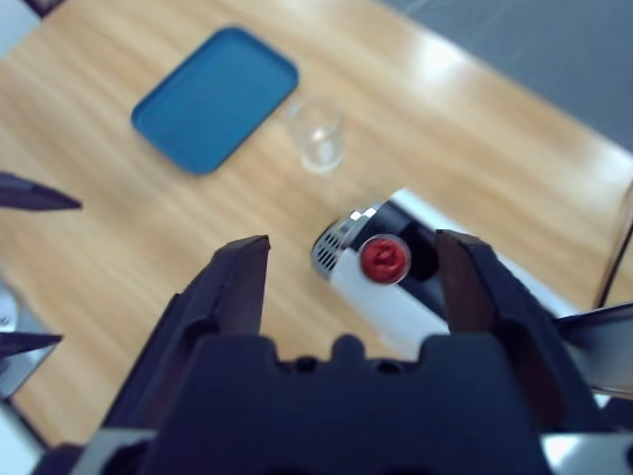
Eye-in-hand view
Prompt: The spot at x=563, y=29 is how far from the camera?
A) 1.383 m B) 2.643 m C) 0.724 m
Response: A

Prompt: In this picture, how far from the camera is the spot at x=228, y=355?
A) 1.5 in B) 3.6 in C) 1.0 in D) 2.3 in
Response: D

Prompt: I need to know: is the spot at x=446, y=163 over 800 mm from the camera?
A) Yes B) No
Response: B

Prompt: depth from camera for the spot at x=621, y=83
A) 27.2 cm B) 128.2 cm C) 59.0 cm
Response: B

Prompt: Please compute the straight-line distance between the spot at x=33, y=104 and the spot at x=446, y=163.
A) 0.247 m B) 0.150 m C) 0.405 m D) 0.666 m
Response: D

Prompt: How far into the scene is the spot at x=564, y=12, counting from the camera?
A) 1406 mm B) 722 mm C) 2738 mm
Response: A

